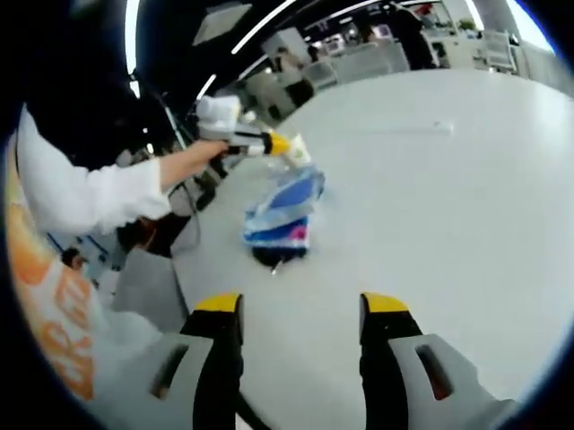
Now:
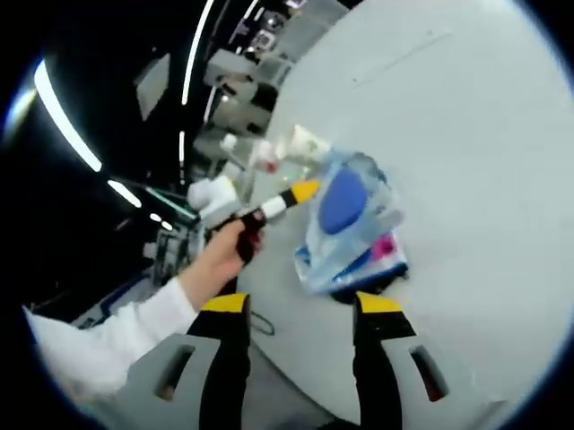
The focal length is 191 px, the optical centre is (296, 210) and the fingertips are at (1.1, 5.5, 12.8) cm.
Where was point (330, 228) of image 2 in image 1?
[274, 205]
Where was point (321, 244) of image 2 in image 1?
[264, 212]
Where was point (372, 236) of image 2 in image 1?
[293, 215]
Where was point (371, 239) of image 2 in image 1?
[292, 216]
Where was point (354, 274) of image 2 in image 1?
[273, 241]
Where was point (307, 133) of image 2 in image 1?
[301, 142]
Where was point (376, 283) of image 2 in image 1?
[282, 252]
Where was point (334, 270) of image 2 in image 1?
[262, 225]
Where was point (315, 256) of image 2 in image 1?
[257, 216]
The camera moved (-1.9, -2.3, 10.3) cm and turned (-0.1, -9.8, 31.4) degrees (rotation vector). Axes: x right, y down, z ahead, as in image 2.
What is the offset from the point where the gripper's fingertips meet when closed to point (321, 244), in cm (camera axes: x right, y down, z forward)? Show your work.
In image 1: (264, 212)
Lens distortion: small
Without the rotation = (264, 212) rotated by (0.1, 9.8, -31.4) degrees = (301, 219)
Disparity in y = 219 − 244 = -25 px
Pixels from centre = 219 − 210 = 9 px
Depth = (focal length × move down − pixels from centre × move ahead) / disparity = (191 × (-2.3) − 9 × 10.3) / (-25) = (-439.3 − 92.7) / (-25) = -532 / (-25) = 21.3 cm
Right of the camera ≈ 2.9 cm
Down from the camera ≈ 3.9 cm
From the fingertips = (right, down, depth) − fingertips = (2.9, 3.9, 21.3) − (1.1, 5.5, 12.8) = (1.8, -1.6, 8.5) cm
Would the fingertips close on that exact spot? no
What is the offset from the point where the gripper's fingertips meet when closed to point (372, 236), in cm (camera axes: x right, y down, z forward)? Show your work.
In image 1: (293, 215)
Lens distortion: too large to triangulate
Estimated depth ≈ 13.5 cm
Right of the camera ≈ 5.8 cm
Down from the camera ≈ 2.0 cm
From the fingertips = (right, down, depth) − fingertips = (5.8, 2.0, 13.5) − (1.1, 5.5, 12.8) = (4.7, -3.5, 0.7) cm
Would the fingertips close on that exact spot? no
